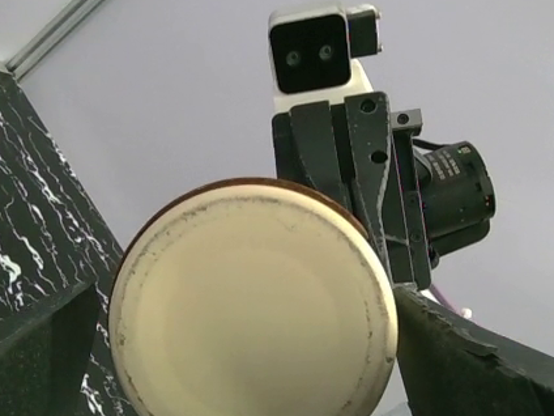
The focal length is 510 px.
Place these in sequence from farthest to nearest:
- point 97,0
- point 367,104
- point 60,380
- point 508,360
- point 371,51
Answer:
point 97,0 > point 371,51 > point 367,104 > point 60,380 > point 508,360

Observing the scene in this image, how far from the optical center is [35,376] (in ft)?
0.331

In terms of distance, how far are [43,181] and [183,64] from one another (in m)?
0.305

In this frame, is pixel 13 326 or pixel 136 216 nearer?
pixel 13 326

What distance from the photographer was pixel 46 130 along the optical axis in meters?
0.891

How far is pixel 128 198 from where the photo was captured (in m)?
0.917

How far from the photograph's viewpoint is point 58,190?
0.816 meters

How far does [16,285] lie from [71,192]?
0.257 meters

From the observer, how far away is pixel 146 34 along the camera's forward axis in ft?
2.923

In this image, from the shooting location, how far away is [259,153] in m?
0.865

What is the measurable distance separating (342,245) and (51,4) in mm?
928

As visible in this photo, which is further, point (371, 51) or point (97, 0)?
point (97, 0)

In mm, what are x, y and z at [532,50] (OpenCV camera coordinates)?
(370, -228, 769)

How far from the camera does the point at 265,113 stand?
858 mm

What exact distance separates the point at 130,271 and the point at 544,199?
0.794 meters

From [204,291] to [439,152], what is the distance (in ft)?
0.873

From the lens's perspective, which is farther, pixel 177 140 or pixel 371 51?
pixel 177 140

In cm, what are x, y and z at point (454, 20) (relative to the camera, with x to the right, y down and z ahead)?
(26.3, -27.9, 78.7)

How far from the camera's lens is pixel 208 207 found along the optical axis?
115 millimetres

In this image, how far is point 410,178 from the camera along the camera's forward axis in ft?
0.883

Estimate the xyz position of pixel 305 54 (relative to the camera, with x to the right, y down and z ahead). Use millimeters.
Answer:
(15, -83, 284)

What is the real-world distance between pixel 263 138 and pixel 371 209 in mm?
663

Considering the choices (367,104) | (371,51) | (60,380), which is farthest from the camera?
(371,51)
